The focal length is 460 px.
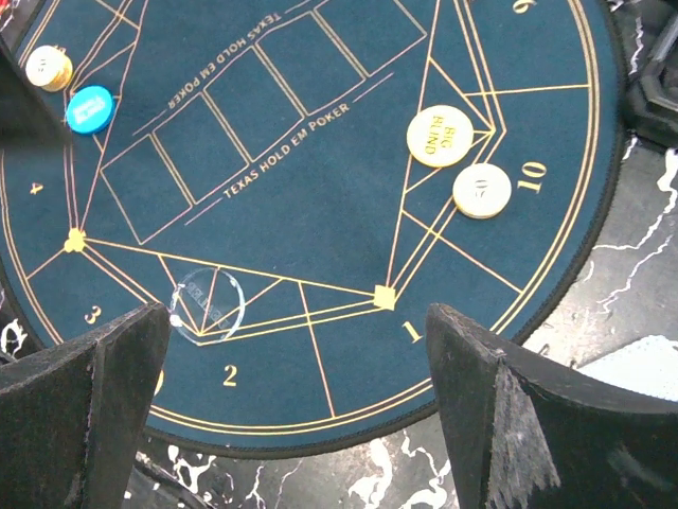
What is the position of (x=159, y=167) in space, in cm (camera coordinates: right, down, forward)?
(-16.5, -8.0, 41.3)

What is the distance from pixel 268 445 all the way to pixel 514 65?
1.173 ft

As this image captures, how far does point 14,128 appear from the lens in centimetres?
23.3

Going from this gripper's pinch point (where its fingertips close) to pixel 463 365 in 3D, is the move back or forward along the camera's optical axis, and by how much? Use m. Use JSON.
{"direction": "back", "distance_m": 0.036}

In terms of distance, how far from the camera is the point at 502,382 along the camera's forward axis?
0.09 meters

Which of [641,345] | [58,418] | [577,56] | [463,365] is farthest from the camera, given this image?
[577,56]

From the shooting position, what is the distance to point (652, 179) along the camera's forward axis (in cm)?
34.3

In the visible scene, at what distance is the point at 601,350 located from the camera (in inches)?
12.96

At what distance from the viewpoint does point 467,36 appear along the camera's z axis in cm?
38.3

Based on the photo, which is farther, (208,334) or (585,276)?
(208,334)

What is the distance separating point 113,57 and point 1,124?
0.26 m

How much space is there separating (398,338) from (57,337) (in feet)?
1.00

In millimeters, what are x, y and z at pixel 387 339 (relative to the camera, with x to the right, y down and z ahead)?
(36, 65, 350)

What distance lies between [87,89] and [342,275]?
1.030ft

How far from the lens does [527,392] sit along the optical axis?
8.1 cm

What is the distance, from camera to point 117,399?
4.22 inches

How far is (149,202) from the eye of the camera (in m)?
0.41

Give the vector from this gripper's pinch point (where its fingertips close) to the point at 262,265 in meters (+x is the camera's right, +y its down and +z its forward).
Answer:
(-0.049, -0.010, 0.231)

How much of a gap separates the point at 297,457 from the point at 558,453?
0.31 meters

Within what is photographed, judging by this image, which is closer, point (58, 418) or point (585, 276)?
point (58, 418)

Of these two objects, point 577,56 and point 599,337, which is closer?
point 599,337

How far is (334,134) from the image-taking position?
0.39 metres

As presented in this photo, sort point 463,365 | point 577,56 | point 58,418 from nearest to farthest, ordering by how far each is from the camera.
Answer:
point 58,418 < point 463,365 < point 577,56

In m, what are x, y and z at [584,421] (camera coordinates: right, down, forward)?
(0.034, 0.023, 0.064)

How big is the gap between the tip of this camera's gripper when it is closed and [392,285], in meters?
0.21

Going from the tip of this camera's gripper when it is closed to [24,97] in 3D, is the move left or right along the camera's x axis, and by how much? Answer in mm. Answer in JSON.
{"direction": "left", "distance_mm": 151}
